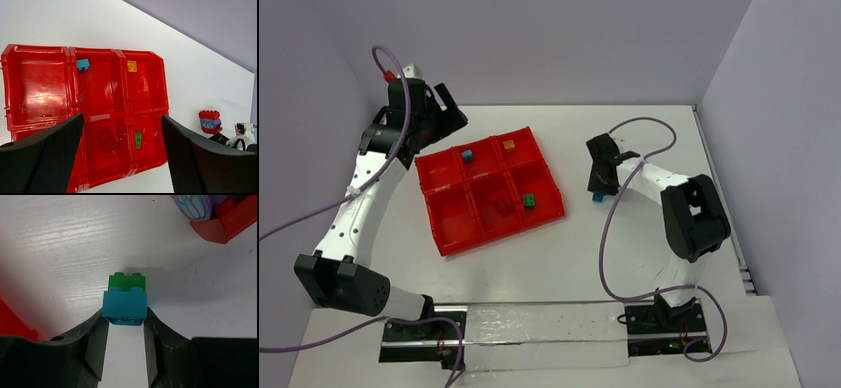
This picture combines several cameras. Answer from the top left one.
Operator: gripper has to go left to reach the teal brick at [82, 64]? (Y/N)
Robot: Y
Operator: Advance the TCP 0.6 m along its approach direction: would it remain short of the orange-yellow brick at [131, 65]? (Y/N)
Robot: N
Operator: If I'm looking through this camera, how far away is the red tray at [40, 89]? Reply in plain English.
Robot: Approximately 0.372 m.
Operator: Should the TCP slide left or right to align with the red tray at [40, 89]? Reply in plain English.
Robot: Left!
